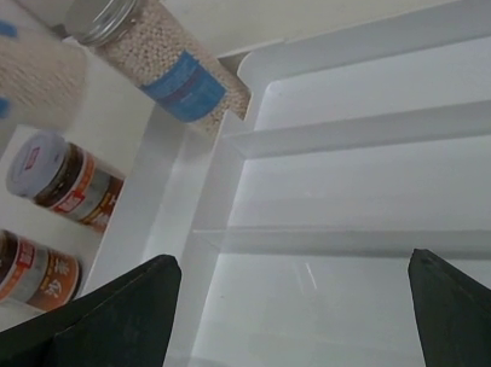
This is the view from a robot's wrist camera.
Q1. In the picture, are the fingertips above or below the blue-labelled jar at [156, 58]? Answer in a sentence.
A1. In the picture, the fingertips are below the blue-labelled jar at [156, 58].

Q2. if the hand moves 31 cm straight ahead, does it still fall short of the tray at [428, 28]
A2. No.

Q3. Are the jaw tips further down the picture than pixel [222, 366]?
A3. No.

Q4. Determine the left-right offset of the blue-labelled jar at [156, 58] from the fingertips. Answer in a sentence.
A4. Seen from the wrist camera, the blue-labelled jar at [156, 58] is offset from the fingertips by 4.0 in left.

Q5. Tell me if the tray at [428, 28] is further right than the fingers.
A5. Yes.

